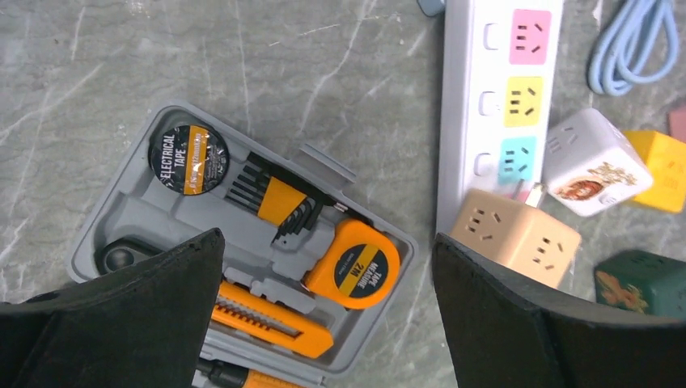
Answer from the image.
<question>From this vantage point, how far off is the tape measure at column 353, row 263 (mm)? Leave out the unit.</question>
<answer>246</answer>
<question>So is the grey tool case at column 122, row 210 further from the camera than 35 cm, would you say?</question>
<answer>No.</answer>
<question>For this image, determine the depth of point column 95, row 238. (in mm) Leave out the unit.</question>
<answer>202</answer>
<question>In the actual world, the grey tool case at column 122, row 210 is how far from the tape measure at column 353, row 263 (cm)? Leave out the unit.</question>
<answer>15.1</answer>
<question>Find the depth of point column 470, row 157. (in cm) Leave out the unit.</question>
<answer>24.0</answer>
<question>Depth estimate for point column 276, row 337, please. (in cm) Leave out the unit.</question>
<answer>23.8</answer>
